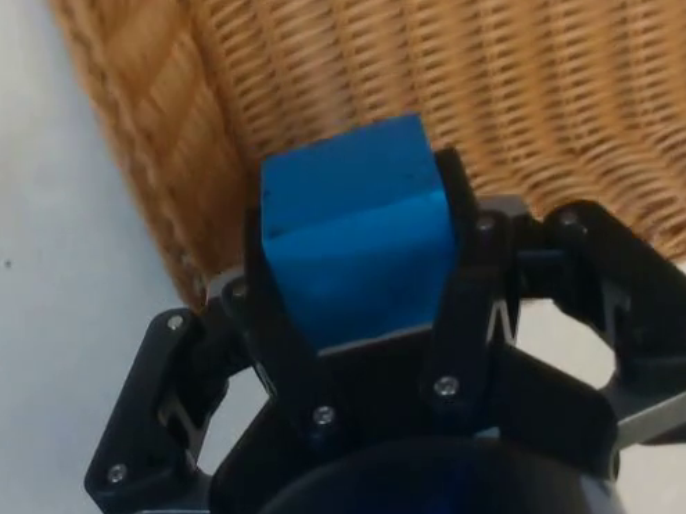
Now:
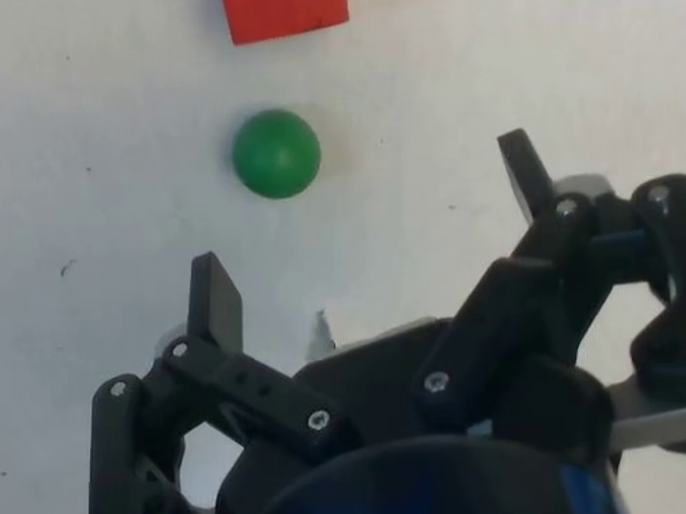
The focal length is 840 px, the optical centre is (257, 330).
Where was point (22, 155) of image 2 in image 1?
out of view
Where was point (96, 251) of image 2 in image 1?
out of view
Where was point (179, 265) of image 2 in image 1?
out of view
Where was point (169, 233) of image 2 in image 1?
out of view
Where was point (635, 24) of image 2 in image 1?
out of view
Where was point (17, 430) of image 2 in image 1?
out of view
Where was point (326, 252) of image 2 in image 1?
out of view
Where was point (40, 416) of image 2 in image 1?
out of view
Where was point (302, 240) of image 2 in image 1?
out of view
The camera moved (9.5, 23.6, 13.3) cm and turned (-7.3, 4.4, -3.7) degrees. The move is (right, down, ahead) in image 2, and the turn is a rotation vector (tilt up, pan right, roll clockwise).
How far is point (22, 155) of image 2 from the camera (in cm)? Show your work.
In image 1: out of view, so can't triangulate
Estimated depth ≈ 44.8 cm
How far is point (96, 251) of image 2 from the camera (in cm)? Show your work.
In image 1: out of view, so can't triangulate
Estimated depth ≈ 49.0 cm
